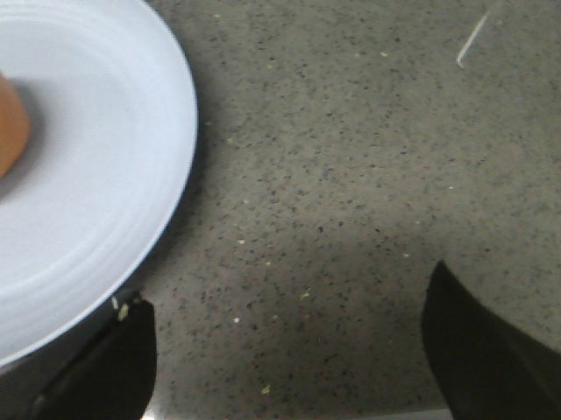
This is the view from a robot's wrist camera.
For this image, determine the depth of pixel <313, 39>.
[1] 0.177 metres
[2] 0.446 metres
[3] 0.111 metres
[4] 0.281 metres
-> 4
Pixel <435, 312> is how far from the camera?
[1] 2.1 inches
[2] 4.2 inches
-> 2
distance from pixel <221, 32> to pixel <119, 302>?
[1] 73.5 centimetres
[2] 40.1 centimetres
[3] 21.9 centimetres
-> 3
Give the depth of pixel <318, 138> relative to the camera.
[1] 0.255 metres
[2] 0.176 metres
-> 1
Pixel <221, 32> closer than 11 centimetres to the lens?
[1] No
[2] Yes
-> 1
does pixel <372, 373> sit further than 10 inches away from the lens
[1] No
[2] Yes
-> 1
